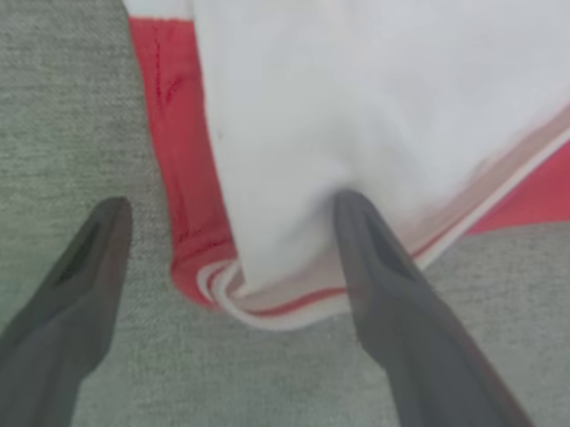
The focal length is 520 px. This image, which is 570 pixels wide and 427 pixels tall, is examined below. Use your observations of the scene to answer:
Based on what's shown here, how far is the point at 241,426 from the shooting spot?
0.133 meters

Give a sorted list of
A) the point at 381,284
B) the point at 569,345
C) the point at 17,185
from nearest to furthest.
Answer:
the point at 381,284
the point at 17,185
the point at 569,345

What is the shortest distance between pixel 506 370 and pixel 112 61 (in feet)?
0.444

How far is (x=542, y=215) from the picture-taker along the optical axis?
0.143 meters

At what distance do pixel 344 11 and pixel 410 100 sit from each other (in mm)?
25

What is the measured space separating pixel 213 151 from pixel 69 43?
0.038 metres

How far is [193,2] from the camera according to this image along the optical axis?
0.104 metres

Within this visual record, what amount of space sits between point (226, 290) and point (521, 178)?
0.259ft

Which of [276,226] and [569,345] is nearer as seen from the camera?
[276,226]

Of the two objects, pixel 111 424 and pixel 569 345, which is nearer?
pixel 111 424

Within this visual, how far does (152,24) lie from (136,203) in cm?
3.9

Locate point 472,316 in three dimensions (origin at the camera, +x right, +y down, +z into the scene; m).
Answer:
(0.051, 0.028, 0.146)

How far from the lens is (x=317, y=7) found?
0.108 m

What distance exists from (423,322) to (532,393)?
0.342ft

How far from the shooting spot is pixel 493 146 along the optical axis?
12.3 cm

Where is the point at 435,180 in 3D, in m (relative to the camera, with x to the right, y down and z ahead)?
(0.035, -0.008, 0.121)

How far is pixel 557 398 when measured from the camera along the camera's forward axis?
16.2cm

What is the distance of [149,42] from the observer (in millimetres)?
105

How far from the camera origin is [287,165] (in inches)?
4.38

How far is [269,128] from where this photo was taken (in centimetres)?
11.0

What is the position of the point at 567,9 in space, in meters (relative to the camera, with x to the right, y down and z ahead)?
(0.067, -0.048, 0.121)

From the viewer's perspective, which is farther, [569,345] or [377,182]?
[569,345]

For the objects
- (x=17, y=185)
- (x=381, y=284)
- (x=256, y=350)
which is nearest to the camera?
(x=381, y=284)
